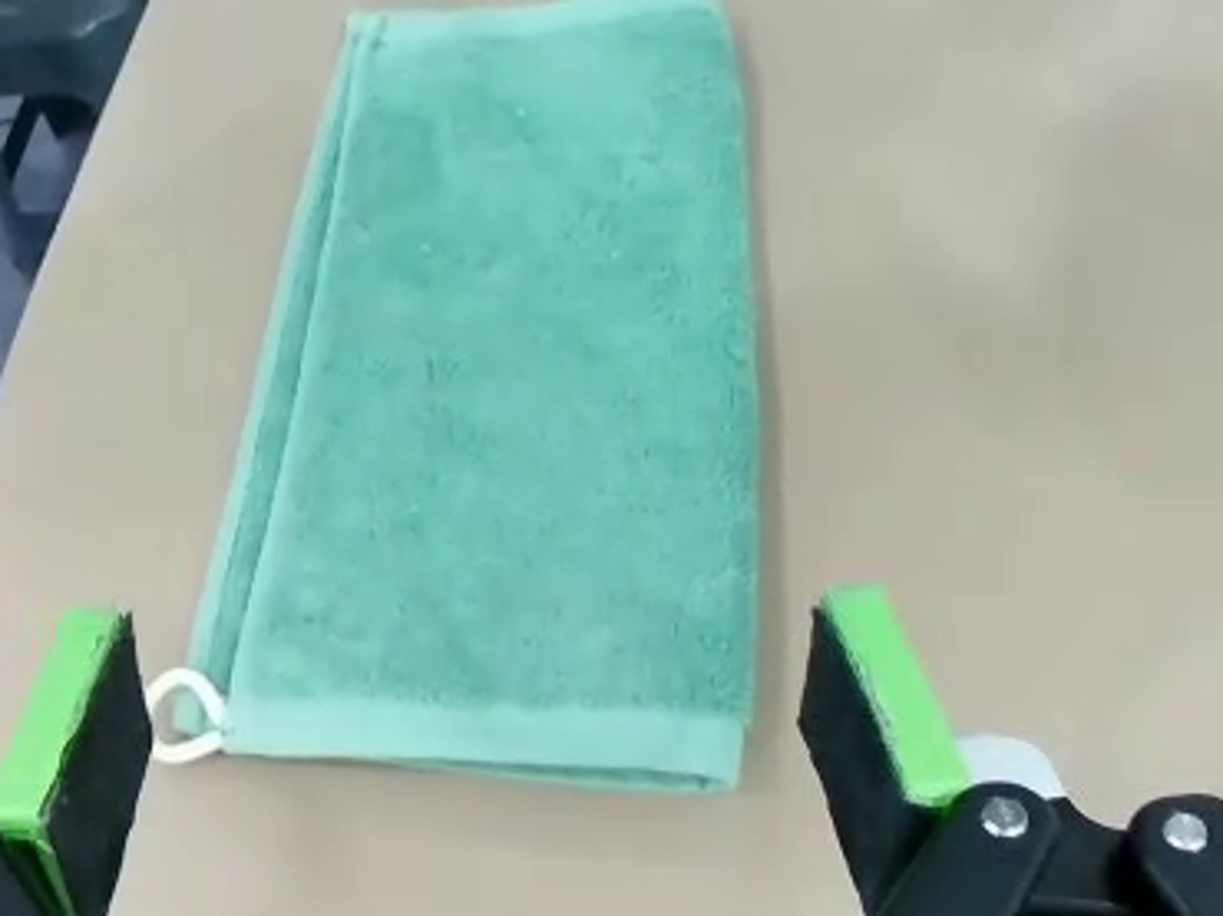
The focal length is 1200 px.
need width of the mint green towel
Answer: 18.3 cm
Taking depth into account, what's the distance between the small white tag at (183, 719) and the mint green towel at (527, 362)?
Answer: 17.4 cm
